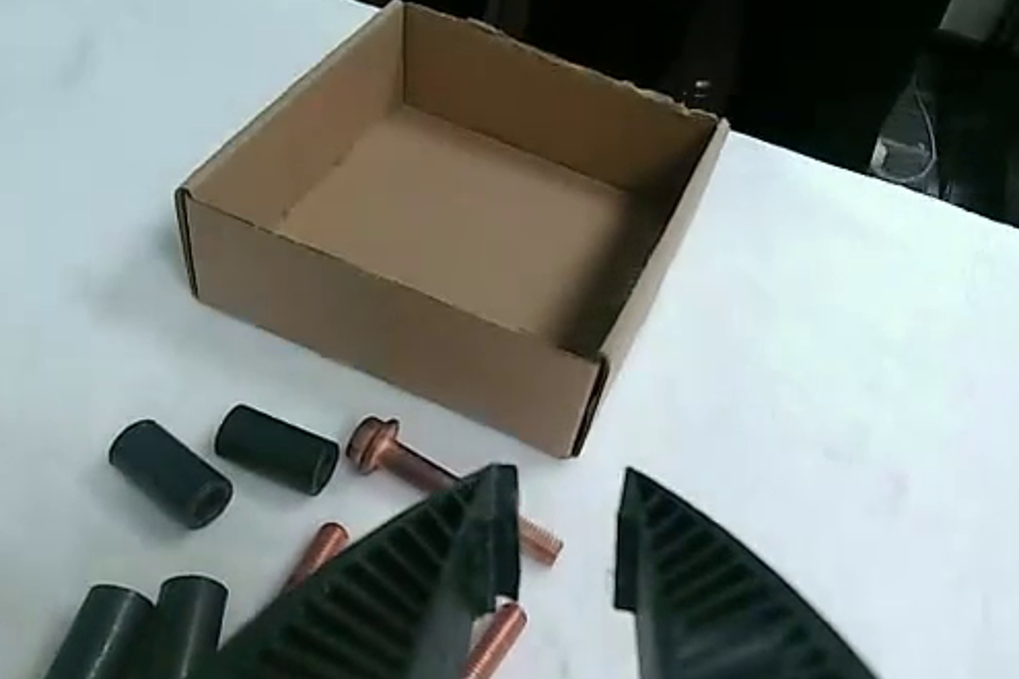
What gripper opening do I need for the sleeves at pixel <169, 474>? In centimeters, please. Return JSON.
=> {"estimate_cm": 1.8}
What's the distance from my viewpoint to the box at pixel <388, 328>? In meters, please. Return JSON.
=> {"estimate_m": 0.301}
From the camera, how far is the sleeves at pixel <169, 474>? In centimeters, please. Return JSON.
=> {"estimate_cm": 27.0}
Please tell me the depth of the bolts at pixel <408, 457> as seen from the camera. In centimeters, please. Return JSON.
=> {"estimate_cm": 29.6}
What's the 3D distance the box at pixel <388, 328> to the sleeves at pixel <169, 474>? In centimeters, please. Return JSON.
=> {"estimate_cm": 7.8}
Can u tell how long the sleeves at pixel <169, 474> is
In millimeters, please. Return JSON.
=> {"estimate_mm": 37}
